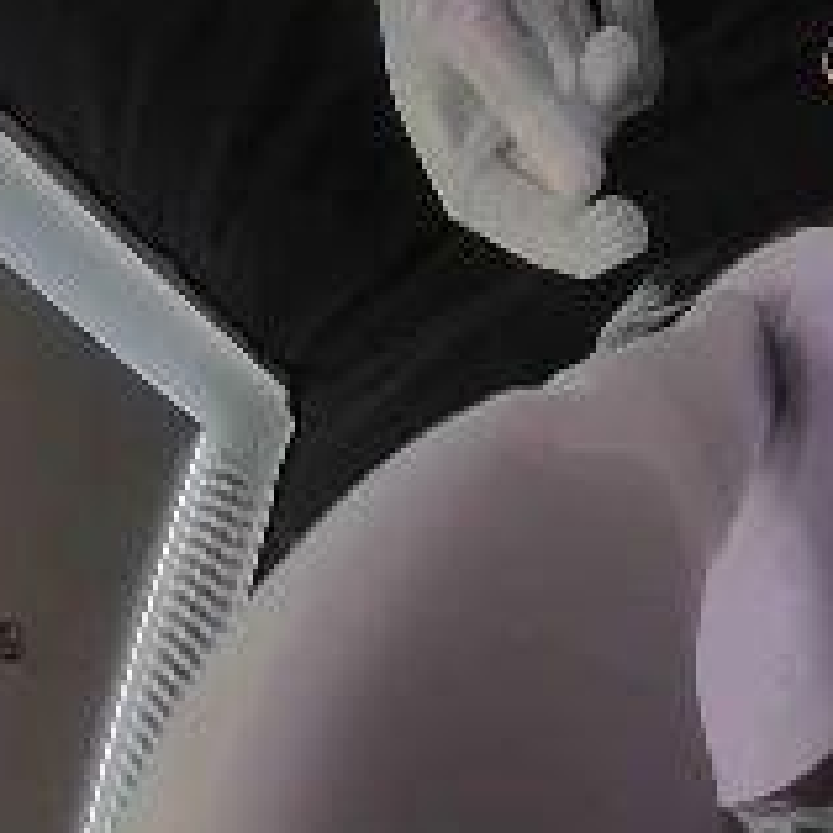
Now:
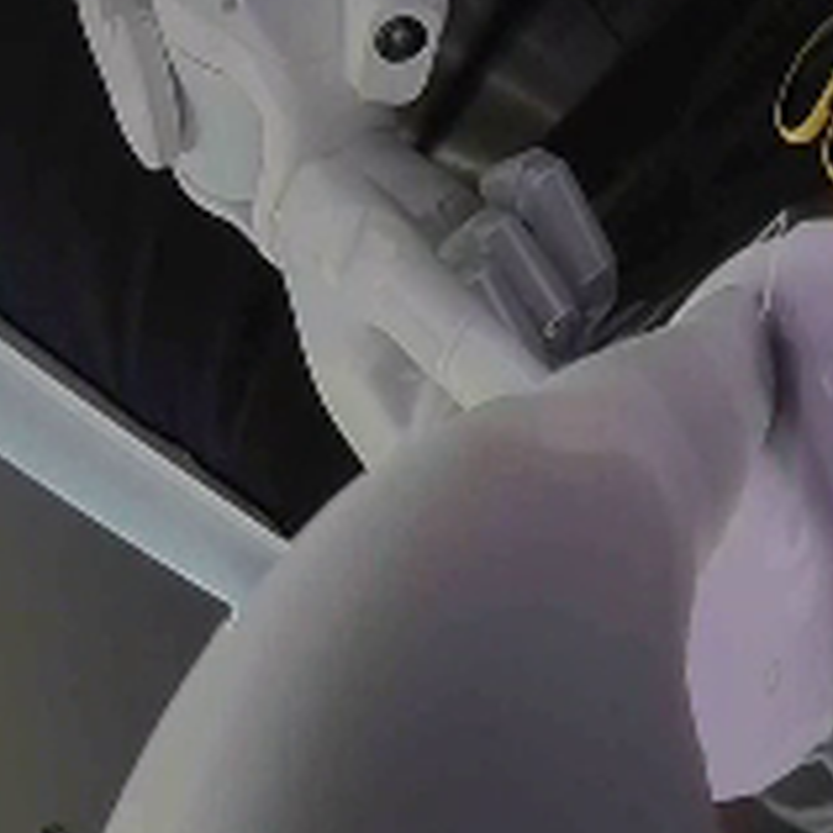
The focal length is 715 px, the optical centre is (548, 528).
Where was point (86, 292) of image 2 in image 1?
[86, 85]
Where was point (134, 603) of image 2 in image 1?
[106, 408]
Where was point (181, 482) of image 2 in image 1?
[164, 291]
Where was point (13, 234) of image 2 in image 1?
[16, 17]
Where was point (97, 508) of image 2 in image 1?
[76, 307]
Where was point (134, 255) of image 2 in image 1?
[140, 54]
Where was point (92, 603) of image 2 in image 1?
[63, 402]
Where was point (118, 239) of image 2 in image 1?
[125, 36]
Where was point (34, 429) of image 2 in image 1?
[19, 219]
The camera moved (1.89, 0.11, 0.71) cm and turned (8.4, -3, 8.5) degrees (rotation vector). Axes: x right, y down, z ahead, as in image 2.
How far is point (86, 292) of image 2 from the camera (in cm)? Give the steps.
Match in image 1: (86, 85)
Lens distortion: too large to triangulate
Depth by eye ≈ 135.8 cm
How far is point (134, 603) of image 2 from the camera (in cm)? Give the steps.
Match in image 1: (106, 408)
Lens distortion: too large to triangulate
Depth by eye ≈ 146.9 cm
